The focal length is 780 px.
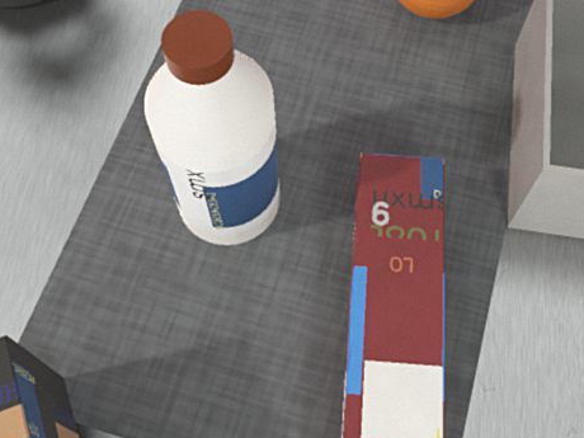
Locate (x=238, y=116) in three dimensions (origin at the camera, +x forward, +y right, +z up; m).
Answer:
(0.352, -0.024, 0.047)

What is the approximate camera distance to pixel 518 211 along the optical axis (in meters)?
0.444

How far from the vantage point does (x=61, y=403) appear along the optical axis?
16.20 inches

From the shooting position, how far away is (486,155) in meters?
0.486

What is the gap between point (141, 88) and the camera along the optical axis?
508 millimetres

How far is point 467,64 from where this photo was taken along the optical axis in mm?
512

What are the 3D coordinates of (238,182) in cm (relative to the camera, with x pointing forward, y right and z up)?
(39.1, -2.7, 1.8)

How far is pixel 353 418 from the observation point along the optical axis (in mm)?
387

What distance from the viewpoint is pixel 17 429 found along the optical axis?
0.335 metres

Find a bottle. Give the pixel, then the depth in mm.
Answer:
(215, 130), 352 mm

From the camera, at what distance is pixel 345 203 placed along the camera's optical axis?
47.4 cm
